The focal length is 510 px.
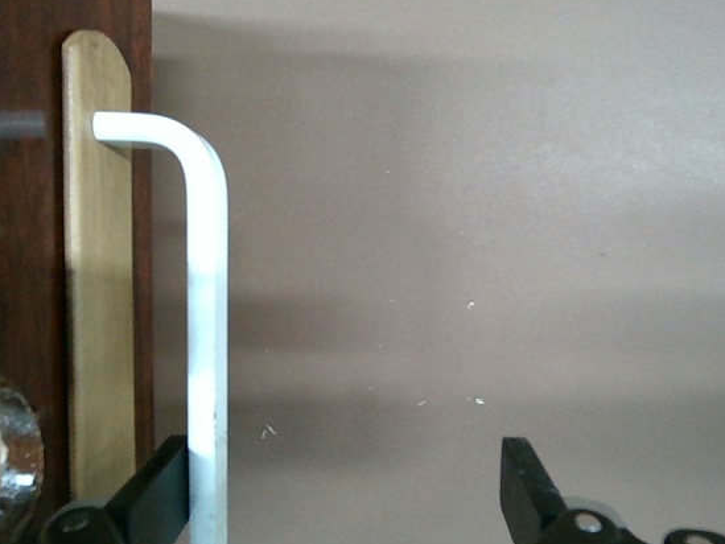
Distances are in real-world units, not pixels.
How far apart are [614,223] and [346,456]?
19.9cm

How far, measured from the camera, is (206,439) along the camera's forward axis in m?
0.138

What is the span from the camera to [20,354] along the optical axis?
0.412ft

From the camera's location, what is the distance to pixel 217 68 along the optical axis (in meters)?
0.287

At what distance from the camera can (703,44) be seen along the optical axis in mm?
266

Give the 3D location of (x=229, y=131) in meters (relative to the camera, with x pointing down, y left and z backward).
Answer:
(-0.078, 0.074, -0.288)

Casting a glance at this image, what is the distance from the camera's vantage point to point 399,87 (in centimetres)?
28.0

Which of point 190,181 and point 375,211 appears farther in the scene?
point 375,211

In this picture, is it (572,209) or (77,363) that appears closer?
(77,363)

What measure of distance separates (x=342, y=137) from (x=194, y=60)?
0.306 ft

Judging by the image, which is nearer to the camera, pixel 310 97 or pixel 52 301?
pixel 52 301

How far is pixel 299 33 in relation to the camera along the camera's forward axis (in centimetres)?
28.2

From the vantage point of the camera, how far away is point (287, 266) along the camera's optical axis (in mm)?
290

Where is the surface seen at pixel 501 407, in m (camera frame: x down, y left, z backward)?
(0.076, -0.078, -0.284)

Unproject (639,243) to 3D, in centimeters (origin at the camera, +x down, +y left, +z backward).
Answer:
(-1.6, -15.2, -27.4)

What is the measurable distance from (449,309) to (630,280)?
0.101m

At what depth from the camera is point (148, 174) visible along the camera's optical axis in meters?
0.171

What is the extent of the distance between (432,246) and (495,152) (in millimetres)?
62

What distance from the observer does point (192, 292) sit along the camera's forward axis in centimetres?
13.4

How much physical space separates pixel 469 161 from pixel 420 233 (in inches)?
1.86

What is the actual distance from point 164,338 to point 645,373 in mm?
272
